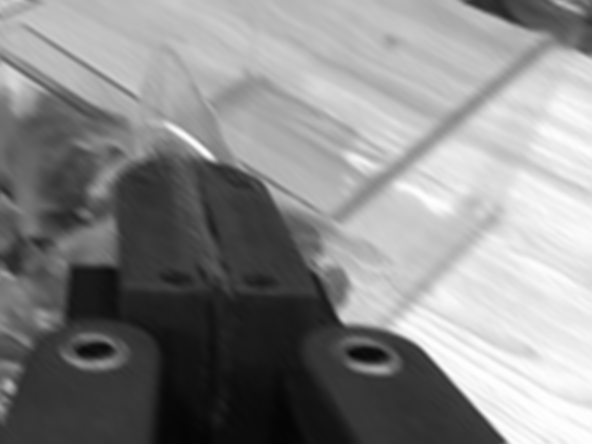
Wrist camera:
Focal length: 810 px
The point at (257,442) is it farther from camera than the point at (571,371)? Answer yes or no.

No.

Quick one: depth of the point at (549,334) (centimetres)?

36.3

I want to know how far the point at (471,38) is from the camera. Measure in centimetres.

37.1

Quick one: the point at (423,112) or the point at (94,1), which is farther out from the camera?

point at (423,112)

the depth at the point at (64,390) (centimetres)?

6.7

